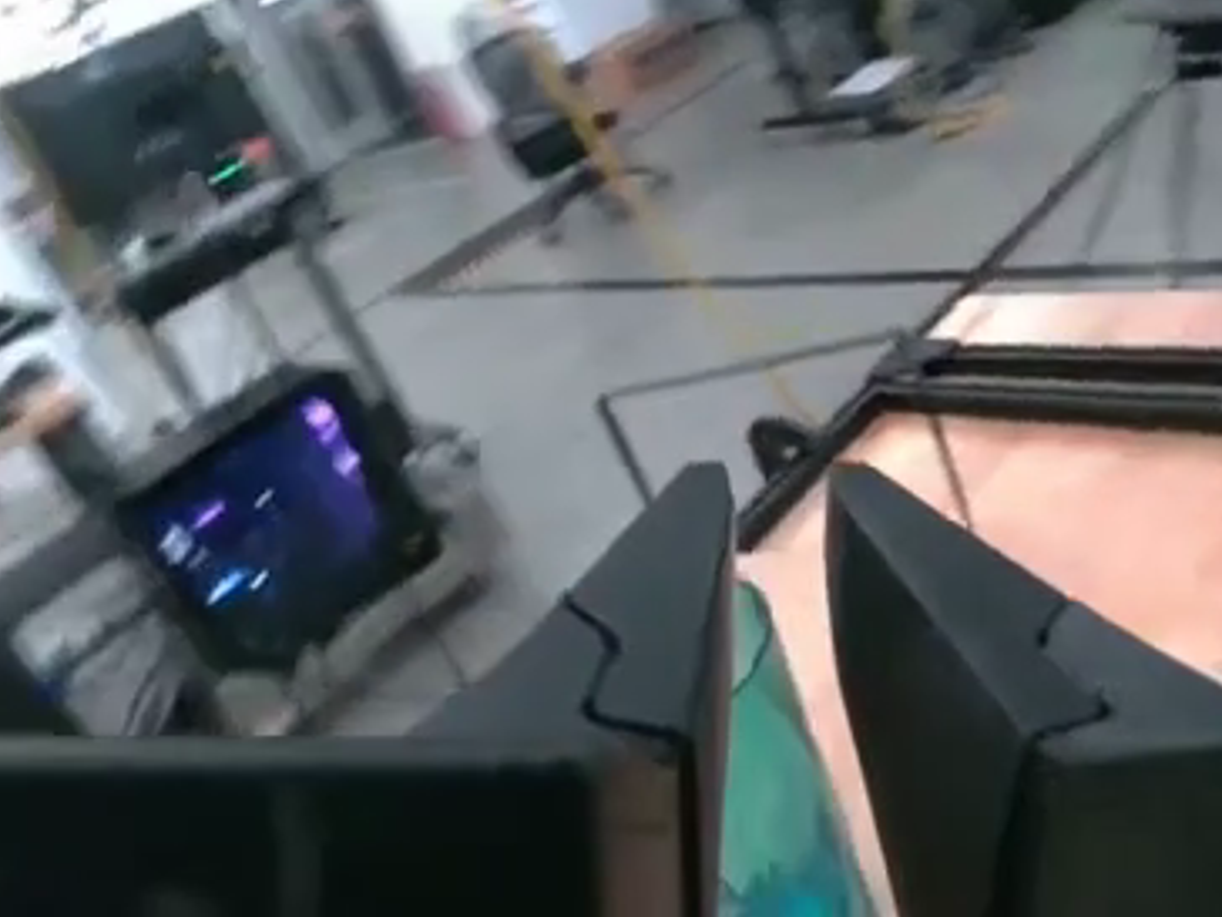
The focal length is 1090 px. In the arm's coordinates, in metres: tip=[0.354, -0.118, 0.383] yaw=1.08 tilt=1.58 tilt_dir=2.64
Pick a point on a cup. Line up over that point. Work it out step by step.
Cup: pixel (763, 737)
Where the gripper would land: below the picture
Offset right in the picture ≈ -0.052 m
Offset up in the picture ≈ 0.220 m
Picture right, in the arm's axes = (cos(yaw), sin(yaw)) = (cos(1.08), sin(1.08)) = (0.471, 0.882)
Picture up, in the arm's axes = (-sin(yaw), cos(yaw)) = (-0.882, 0.471)
Move = offset right · picture right + offset up · picture up = -0.052 · (0.471, 0.882) + 0.220 · (-0.882, 0.471) = (-0.219, 0.058) m
Goal = tip + move = (0.354, -0.118) + (-0.219, 0.058) = (0.135, -0.060) m
Length of the move = √((-0.219)² + 0.058²) = 0.227 m
Lined up to begin with (within 0.02 m)? 0.227 ≥ 0.02, so no
